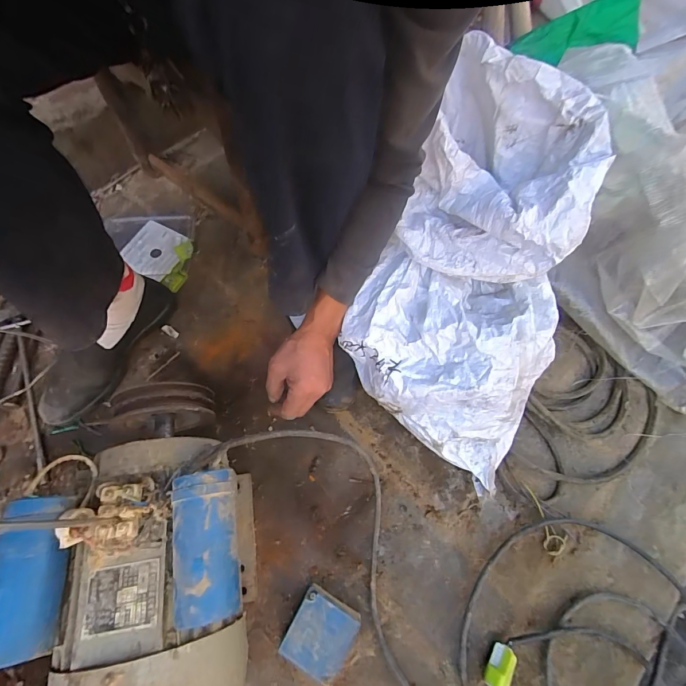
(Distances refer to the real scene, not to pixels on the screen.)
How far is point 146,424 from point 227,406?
11.9cm

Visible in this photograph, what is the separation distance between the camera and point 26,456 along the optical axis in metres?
0.550

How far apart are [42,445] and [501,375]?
670mm

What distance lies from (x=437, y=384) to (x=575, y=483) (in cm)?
27.6

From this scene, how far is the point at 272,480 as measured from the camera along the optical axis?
1.718ft

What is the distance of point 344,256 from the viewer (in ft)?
1.516

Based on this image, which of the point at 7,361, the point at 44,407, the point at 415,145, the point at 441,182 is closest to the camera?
the point at 415,145

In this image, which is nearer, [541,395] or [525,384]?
[525,384]

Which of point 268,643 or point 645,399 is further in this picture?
point 645,399

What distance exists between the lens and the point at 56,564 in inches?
12.61

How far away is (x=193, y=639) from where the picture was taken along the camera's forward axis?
1.064 ft

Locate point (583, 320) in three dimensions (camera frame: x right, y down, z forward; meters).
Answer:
(0.401, -0.037, 0.601)

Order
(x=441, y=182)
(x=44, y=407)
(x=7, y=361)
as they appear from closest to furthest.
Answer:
1. (x=441, y=182)
2. (x=44, y=407)
3. (x=7, y=361)

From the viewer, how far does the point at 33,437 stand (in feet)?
1.836

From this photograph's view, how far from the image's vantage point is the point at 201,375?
59.4 centimetres

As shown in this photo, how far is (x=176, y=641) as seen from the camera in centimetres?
31.8

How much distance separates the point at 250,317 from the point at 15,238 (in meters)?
0.357

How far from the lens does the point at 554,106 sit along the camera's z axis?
0.417 m

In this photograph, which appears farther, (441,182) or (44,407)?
(44,407)

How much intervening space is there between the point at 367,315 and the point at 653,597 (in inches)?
20.32

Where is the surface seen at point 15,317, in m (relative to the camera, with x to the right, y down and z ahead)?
(-0.565, -0.044, 0.621)

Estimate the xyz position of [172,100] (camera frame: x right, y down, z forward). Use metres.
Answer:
(-0.228, -0.325, 0.481)

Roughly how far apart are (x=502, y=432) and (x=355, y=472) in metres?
0.216
